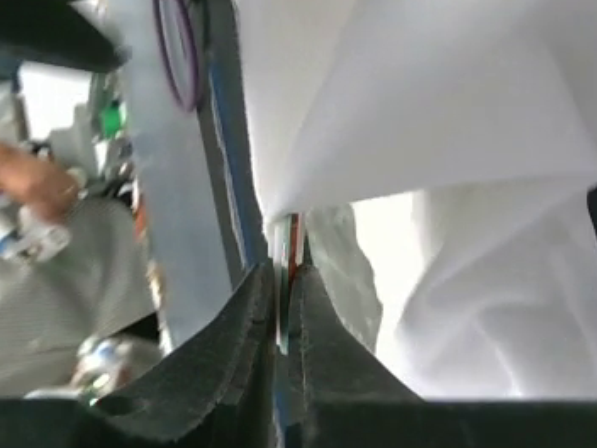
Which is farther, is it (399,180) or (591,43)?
(399,180)

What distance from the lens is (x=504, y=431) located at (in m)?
0.033

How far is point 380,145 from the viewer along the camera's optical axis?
147mm

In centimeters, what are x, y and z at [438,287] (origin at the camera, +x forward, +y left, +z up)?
(17.7, -3.7, -1.7)

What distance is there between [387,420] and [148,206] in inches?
31.31

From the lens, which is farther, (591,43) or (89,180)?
(89,180)

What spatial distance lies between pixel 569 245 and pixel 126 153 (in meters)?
0.768

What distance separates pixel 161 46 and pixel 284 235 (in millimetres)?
440

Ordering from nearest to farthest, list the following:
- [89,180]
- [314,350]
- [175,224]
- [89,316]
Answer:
[314,350] < [175,224] < [89,180] < [89,316]

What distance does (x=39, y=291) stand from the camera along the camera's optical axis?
1.206m

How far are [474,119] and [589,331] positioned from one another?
2.37 inches

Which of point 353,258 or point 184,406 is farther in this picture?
point 353,258

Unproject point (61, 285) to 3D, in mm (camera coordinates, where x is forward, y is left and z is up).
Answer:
(1221, 430, -112)

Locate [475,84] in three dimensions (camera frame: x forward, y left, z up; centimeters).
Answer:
(14.3, -3.8, 3.0)

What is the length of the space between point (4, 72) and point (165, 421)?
2.543 meters

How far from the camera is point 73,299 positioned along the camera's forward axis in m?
1.233

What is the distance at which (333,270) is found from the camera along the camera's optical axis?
1.028 ft

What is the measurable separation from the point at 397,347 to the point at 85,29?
0.390 ft

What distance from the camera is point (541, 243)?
164 millimetres

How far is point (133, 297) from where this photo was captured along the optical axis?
1266 mm

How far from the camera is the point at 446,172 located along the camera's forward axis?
150 millimetres

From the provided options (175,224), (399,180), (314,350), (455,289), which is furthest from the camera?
(175,224)

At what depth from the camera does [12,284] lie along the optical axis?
3.888ft
